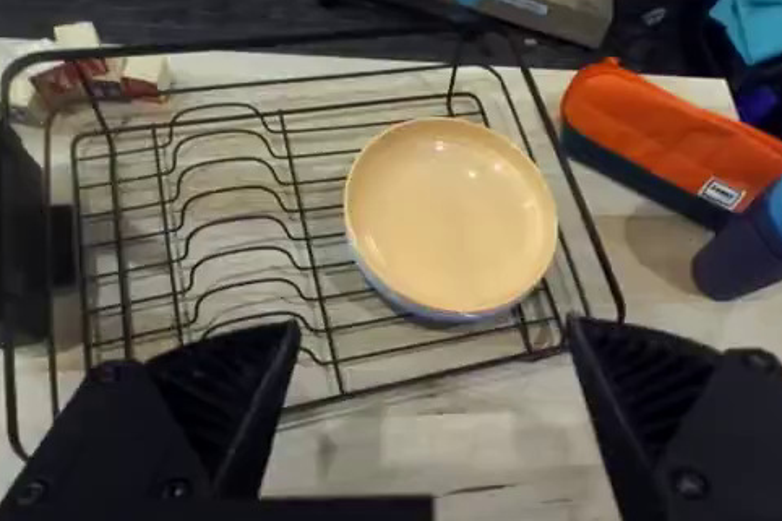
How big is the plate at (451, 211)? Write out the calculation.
Real size ≈ 17.2 cm
Edges: (346, 219), (555, 219)
Size in the image = 555 - 346 = 209 px
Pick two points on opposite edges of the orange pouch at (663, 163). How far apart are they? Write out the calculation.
Real size ≈ 9.9 cm
Edges: (647, 197), (693, 105)
Size in the image = sqrt((693 - 647)^2 + (197 - 105)^2) = 103 px
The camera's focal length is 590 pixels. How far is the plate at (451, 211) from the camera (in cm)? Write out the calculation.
Distance = focal length * real size / size in the image = 590 * 17.2 / 209 = 48.6 cm
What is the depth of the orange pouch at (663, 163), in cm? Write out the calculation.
Distance = focal length * real size / size in the image = 590 * 9.9 / 103 = 56.7 cm
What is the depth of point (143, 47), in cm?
46.5
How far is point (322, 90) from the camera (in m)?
0.577
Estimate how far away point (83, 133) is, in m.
0.516
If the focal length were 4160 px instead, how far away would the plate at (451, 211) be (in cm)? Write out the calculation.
Distance = focal length * real size / size in the image = 4160 * 17.2 / 209 = 342.4 cm
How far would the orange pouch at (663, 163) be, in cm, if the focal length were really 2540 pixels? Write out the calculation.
Distance = focal length * real size / size in the image = 2540 * 9.9 / 103 = 244.1 cm
